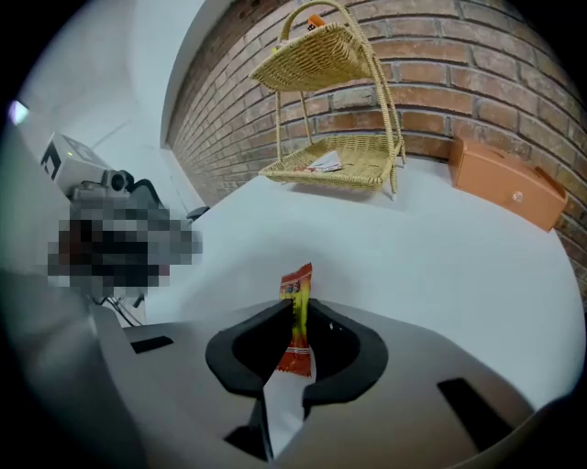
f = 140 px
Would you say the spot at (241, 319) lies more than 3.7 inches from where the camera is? yes
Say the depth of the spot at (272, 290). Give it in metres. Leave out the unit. 0.13
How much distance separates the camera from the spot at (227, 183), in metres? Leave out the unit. 1.03
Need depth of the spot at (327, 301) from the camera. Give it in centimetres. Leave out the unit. 11
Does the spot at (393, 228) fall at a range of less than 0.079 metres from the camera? no
